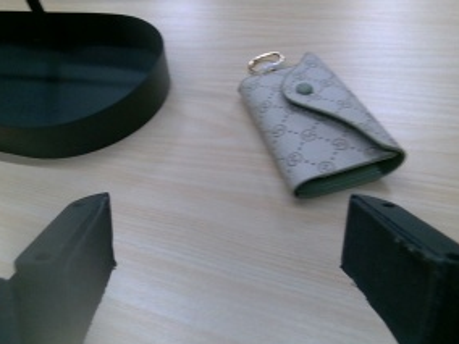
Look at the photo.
Prompt: hey, in this photo is the black oval tray at column 97, row 128 on the left or right side of the grey patterned key pouch?
Response: Left

Prompt: The grey patterned key pouch narrower than 30 millimeters? Answer yes or no.
Response: No

